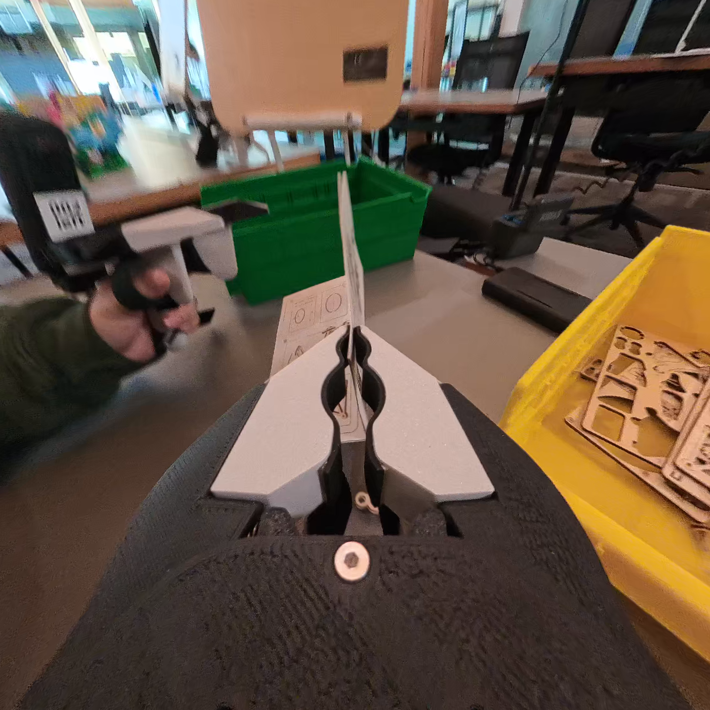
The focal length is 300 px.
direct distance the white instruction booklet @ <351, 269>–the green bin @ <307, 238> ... 24.5cm
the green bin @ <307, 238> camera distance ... 36.9cm
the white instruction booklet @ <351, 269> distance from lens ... 15.3cm
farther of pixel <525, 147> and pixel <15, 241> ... pixel <525, 147>
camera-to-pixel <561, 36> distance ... 263.9cm
